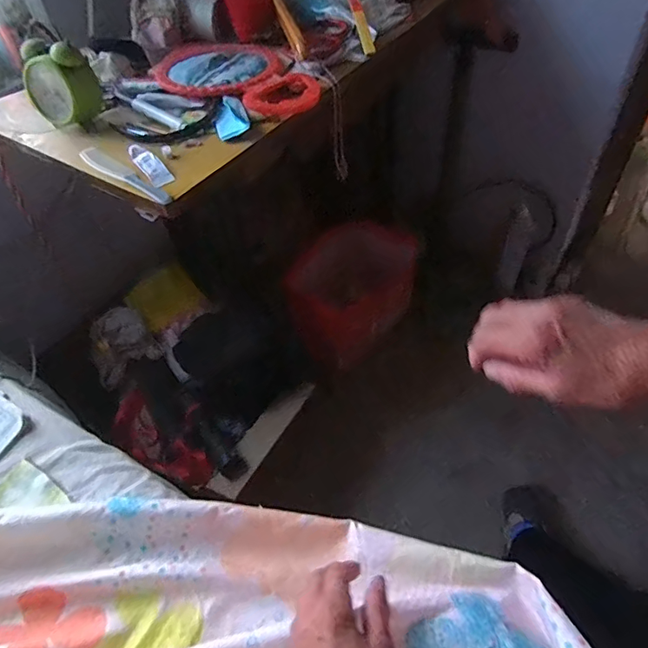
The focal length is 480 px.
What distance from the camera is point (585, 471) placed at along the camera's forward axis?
100.9 cm

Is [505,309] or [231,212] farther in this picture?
[231,212]

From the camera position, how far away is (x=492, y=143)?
1.181m

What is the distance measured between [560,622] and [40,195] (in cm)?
97.2

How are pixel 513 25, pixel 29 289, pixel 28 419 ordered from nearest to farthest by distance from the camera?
pixel 28 419 → pixel 29 289 → pixel 513 25

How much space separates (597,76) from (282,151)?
0.678 metres

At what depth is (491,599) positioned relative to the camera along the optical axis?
443 mm

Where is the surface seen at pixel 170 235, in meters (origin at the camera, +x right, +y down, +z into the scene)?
(-0.315, -0.181, 0.988)

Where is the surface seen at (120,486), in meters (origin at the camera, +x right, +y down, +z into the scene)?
(-0.234, 0.186, 0.556)

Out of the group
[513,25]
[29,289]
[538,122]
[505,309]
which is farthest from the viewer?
[538,122]

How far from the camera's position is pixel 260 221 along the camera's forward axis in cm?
107.1

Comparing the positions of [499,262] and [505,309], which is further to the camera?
[499,262]

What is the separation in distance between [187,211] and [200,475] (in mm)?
527

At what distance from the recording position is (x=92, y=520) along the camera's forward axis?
488 millimetres

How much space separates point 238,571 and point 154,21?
2.558 ft

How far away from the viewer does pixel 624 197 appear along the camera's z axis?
56.14 inches

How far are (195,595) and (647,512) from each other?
914 millimetres

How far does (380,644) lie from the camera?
34.5cm

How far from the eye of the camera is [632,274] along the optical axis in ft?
4.854

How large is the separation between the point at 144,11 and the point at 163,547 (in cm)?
76.1

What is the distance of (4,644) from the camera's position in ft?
1.454

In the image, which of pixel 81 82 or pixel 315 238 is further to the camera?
pixel 315 238

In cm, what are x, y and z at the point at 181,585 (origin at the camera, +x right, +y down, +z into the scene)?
(-14.0, 25.7, 47.8)
